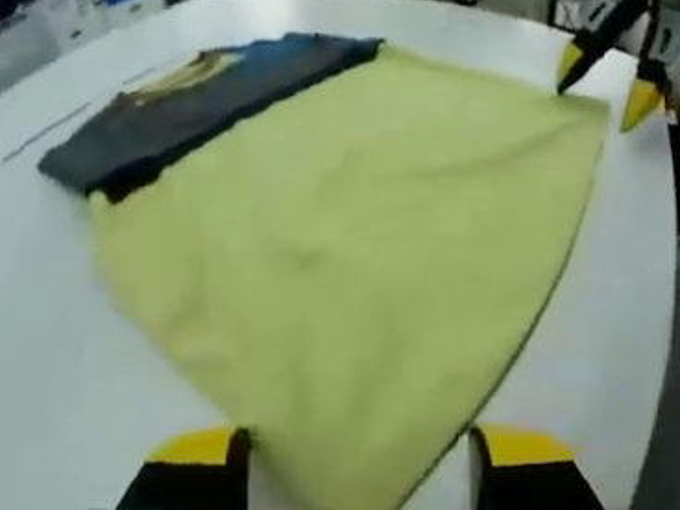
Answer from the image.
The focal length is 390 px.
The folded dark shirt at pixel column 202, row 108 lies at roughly 0.294 meters from the camera.
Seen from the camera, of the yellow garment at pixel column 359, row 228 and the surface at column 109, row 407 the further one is the yellow garment at pixel column 359, row 228.
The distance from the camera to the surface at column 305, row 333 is 0.148 meters.
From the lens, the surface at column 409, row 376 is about 0.133 meters away.
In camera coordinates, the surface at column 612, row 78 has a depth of 0.352 meters.
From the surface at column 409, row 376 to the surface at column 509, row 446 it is 0.052 meters.
